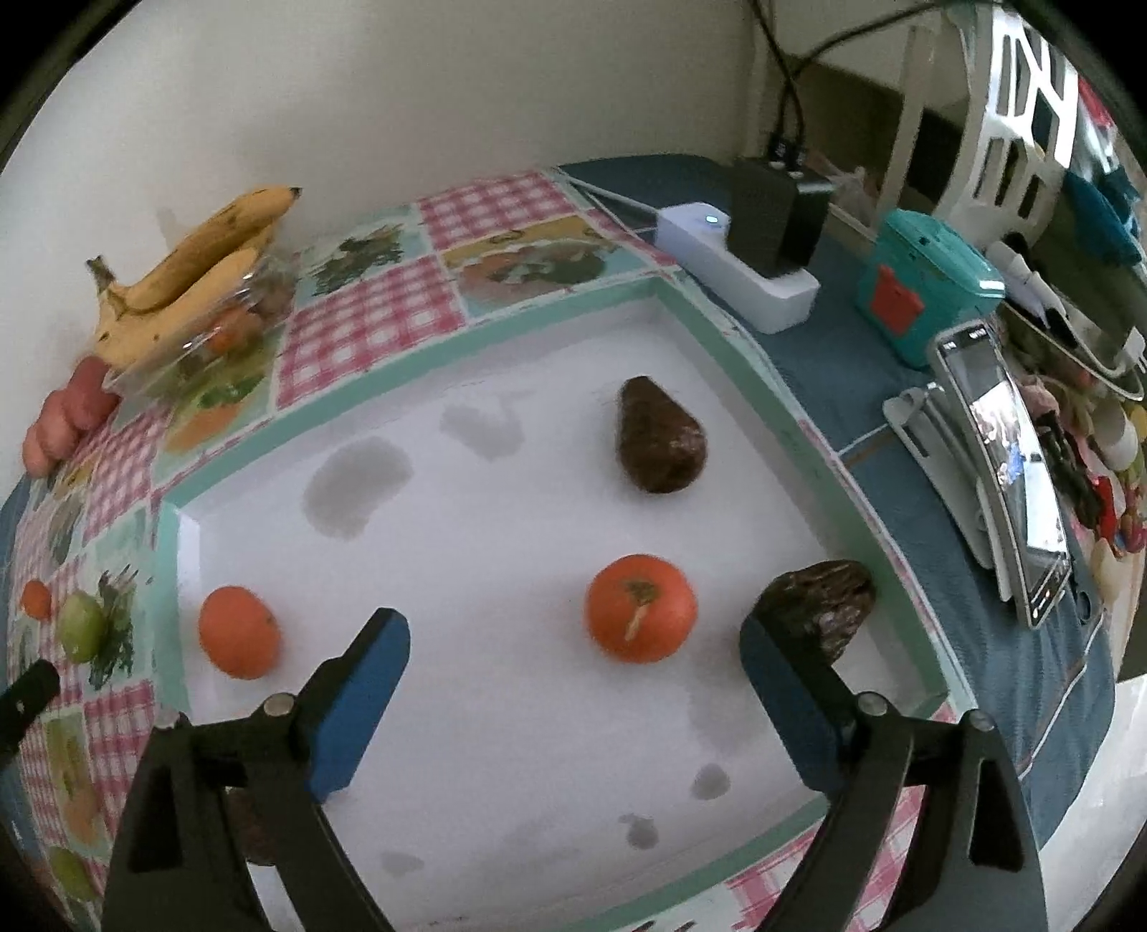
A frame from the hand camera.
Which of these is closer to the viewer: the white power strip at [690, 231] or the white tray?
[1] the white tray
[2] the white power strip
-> 1
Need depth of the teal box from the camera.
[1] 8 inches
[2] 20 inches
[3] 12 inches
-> 1
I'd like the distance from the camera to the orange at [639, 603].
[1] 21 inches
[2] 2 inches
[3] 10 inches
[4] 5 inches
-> 4
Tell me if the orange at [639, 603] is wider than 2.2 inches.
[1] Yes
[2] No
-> 2
